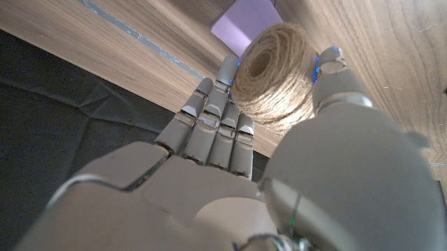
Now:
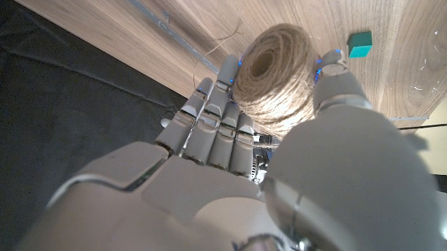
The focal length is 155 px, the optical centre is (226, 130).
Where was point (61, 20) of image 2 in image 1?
[127, 86]
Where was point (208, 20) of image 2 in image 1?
hidden
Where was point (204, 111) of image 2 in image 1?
moved
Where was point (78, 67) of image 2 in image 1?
[136, 121]
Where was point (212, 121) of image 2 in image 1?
moved
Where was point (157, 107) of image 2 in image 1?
hidden
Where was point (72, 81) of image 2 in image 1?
[131, 134]
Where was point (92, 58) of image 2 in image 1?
[147, 112]
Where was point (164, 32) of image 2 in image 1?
hidden
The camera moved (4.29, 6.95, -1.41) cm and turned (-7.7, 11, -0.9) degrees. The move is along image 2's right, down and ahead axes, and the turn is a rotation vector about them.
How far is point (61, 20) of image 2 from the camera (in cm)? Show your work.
Match in image 1: (127, 86)
Lens distortion: small, but non-square pixels can throw off triangulation
Depth by eye ~ 37.4 cm
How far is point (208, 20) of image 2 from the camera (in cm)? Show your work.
Match in image 1: hidden, so can't triangulate
Depth by eye ~ 29.6 cm
